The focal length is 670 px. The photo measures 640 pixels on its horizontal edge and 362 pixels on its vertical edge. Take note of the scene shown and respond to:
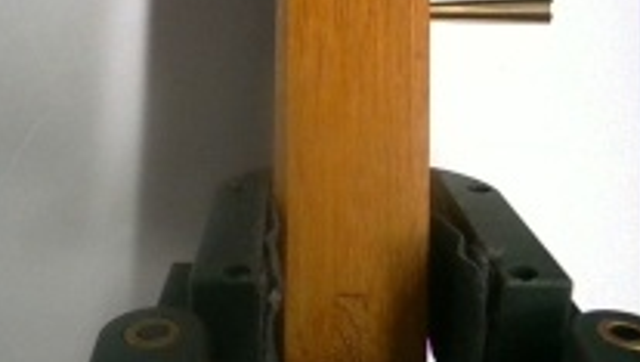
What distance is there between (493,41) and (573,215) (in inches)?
4.24

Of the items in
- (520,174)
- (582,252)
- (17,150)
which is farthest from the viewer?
(582,252)

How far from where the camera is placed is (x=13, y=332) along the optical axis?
5.26 inches

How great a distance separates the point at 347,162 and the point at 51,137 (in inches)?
3.12

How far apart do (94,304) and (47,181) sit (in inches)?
1.16

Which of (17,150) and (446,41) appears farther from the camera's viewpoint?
(446,41)

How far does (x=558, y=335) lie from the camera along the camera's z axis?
7.6cm

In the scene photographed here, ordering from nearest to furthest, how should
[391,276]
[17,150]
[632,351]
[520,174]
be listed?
1. [632,351]
2. [391,276]
3. [17,150]
4. [520,174]

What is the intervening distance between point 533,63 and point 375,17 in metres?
0.242

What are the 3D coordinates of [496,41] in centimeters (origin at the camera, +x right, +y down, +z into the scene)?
(7.4, -5.9, 29.0)

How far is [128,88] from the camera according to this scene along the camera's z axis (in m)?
0.156

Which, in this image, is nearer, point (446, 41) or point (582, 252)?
point (446, 41)

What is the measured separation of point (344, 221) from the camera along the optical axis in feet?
0.302

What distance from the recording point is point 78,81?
5.79 inches

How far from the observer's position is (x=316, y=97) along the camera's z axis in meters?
0.092

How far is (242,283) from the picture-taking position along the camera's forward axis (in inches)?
2.94

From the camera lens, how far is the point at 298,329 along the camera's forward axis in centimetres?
9.2

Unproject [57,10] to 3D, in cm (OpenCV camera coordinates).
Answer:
(-5.7, -3.7, 14.4)

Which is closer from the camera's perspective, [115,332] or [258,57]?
[115,332]

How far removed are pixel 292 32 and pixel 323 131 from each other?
1.4cm

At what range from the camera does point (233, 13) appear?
0.181 metres

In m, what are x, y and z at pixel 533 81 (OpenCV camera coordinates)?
(0.097, -0.045, 0.315)

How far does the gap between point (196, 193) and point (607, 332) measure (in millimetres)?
116
